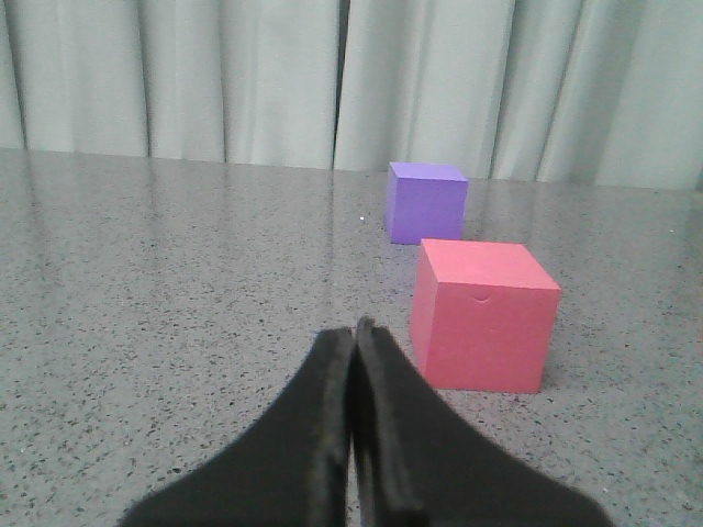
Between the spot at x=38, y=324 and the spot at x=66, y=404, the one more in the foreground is the spot at x=66, y=404.
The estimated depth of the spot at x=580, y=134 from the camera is 27.6 in.
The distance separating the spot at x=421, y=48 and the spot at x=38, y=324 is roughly 20.4 in.
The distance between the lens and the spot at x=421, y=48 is 25.9 in.
